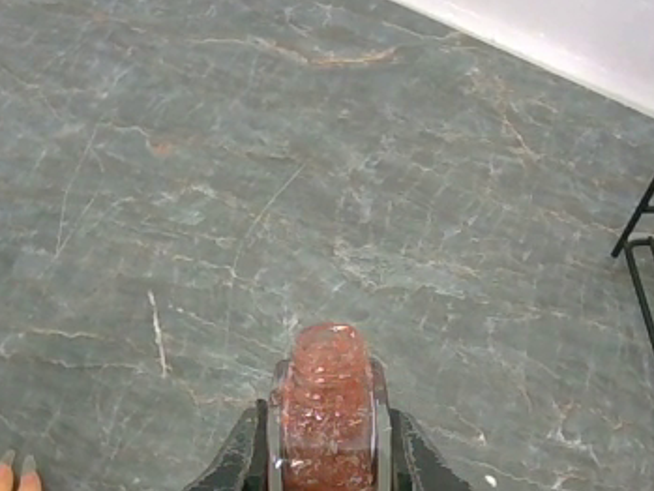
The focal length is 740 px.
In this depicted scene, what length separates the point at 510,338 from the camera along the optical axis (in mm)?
478

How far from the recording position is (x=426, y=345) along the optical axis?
1.555ft

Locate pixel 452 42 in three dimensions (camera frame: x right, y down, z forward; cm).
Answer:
(11.1, -17.8, 66.6)

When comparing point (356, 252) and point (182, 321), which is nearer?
point (182, 321)

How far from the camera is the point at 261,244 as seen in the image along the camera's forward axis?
0.527 m

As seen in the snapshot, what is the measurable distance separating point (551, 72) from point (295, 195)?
0.849ft

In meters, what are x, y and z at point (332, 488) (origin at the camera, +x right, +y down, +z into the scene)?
(0.001, 0.038, 0.112)

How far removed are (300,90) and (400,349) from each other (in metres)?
0.257

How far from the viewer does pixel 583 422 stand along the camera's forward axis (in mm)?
440

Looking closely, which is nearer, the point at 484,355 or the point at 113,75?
the point at 484,355

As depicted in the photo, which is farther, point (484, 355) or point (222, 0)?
point (222, 0)

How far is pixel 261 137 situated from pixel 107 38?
187 mm

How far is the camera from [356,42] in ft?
2.184

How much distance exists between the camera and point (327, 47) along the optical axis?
0.660 metres

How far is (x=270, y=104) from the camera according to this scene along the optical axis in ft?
2.020

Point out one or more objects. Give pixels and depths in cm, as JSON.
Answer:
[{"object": "dark red bottle", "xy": [327, 478], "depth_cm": 11.2}]

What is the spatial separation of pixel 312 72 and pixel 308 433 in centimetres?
55.5

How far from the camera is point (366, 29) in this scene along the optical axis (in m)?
0.677
